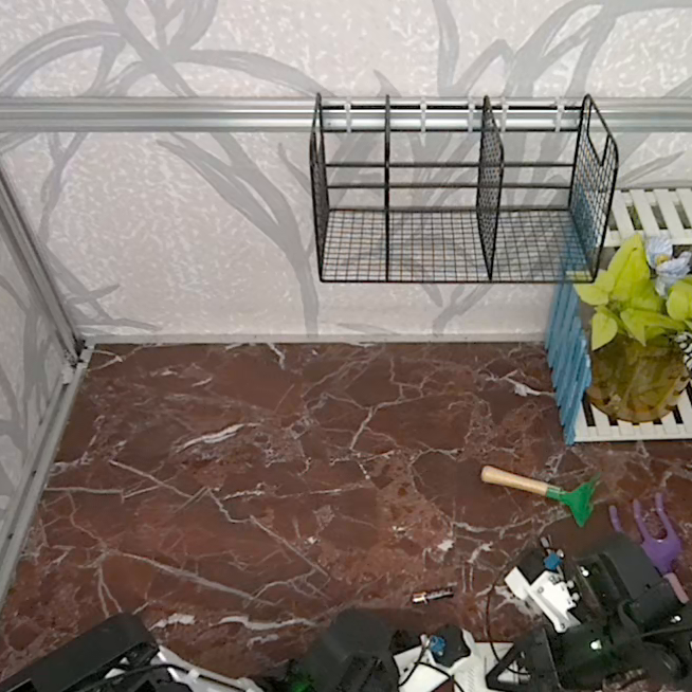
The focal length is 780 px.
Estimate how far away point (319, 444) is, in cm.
110.9
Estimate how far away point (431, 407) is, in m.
1.153
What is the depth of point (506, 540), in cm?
100.6
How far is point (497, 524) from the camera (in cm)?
102.6
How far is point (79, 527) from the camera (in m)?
1.021
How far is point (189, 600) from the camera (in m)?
0.956
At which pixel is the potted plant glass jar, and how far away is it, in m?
(672, 321), 0.917 m
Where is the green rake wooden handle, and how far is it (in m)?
(578, 497), 1.044 m
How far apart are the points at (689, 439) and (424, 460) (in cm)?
37.6
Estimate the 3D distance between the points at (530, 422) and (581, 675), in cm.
44.0
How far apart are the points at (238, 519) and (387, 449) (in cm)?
22.7
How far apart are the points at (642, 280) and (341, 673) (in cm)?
57.6
